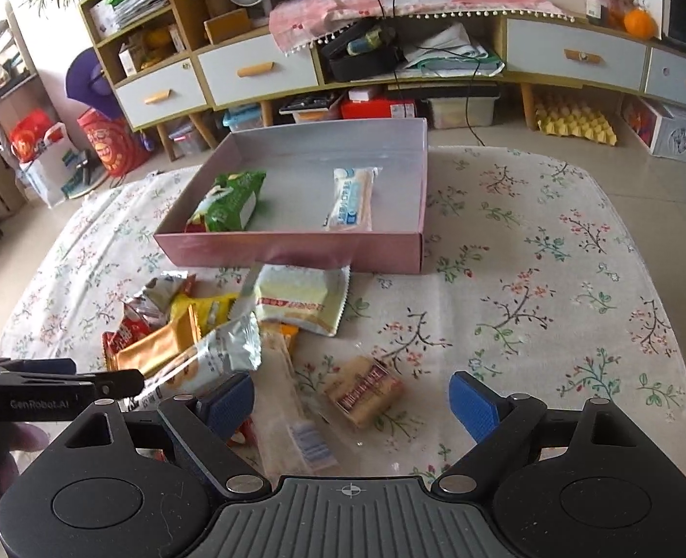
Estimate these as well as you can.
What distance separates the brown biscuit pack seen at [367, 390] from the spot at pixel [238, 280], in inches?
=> 7 inches
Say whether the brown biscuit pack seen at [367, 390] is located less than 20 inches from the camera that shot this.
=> yes
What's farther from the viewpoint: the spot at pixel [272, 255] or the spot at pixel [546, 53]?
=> the spot at pixel [546, 53]
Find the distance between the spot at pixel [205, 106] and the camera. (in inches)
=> 42 inches
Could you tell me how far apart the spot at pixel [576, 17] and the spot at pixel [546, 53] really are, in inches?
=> 6 inches
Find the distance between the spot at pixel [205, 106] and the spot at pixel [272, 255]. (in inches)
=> 41 inches
